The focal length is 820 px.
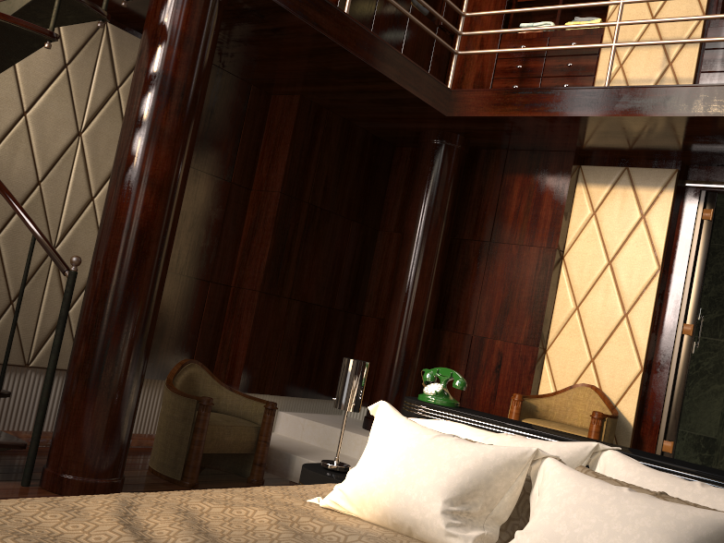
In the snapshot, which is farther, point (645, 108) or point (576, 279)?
point (576, 279)

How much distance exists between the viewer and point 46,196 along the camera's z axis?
13.1 feet

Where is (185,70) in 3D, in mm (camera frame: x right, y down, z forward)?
(-730, -829, 3397)

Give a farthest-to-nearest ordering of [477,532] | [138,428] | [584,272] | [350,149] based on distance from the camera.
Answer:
[350,149]
[584,272]
[138,428]
[477,532]

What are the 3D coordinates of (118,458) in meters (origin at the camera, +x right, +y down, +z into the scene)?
(-0.99, 0.76, 3.34)

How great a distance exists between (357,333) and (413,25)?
213 cm

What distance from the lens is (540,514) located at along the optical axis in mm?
1803

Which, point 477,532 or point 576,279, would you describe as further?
point 576,279

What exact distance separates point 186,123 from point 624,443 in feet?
9.78

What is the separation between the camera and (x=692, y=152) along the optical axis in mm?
4558

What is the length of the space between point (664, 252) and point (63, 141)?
3.31 meters

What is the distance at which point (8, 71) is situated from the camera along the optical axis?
3771 mm

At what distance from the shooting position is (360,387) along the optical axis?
9.40 ft

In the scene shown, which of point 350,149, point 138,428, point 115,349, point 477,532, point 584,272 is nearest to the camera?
point 477,532

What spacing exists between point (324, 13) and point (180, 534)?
9.35 ft

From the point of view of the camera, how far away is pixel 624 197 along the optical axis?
4868mm

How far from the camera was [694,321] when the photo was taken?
184 inches

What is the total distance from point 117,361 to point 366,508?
1.61 meters

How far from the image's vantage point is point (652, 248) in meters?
4.72

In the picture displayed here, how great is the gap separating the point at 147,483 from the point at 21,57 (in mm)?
1903

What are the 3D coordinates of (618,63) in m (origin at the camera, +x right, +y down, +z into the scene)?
(1.58, -1.28, 5.05)

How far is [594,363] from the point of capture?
4807 millimetres

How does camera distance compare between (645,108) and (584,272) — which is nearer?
(645,108)
